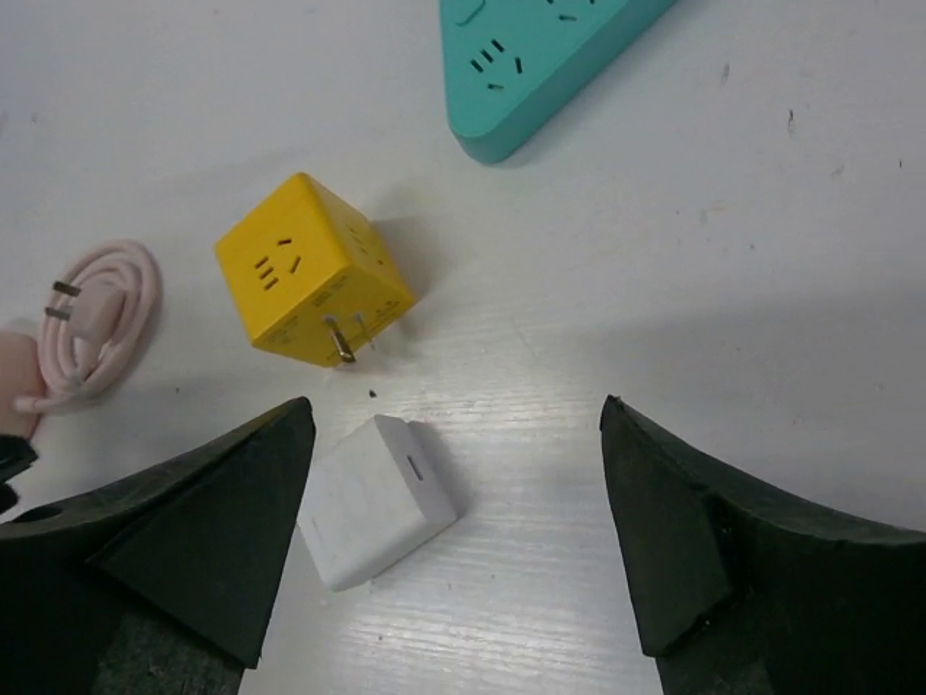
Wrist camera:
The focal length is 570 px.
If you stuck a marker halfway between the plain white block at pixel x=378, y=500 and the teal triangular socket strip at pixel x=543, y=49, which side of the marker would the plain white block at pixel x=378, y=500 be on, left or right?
Left.
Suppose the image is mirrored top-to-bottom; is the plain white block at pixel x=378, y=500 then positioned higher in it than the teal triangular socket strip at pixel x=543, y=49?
Yes.
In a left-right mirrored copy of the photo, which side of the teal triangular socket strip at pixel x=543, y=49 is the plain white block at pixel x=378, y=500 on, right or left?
Right.
